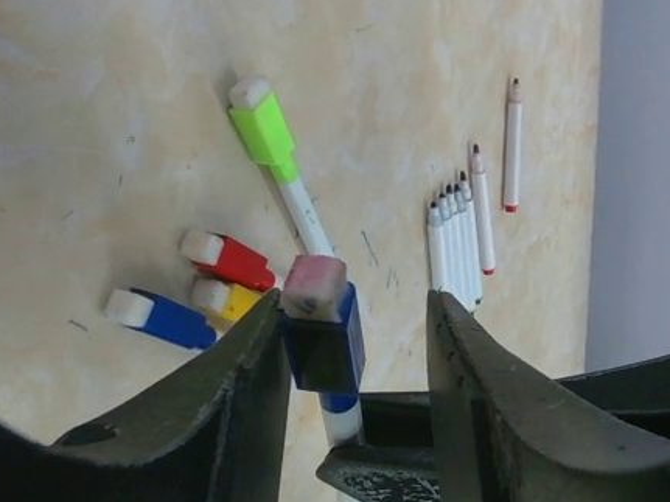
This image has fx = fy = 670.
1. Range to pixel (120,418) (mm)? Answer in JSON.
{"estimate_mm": 80}
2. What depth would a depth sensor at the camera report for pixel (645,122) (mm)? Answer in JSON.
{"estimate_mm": 629}
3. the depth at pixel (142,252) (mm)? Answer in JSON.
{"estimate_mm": 210}
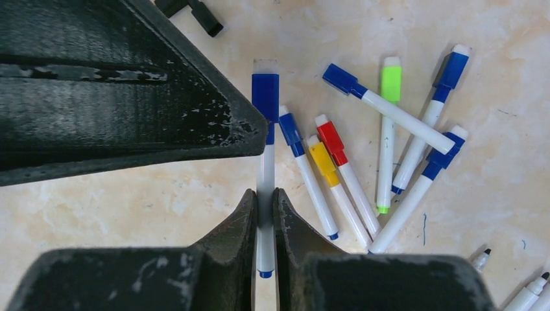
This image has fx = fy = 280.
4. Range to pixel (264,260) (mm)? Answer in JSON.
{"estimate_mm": 139}
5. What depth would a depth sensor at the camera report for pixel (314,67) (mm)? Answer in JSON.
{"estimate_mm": 218}
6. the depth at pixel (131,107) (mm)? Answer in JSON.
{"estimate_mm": 74}
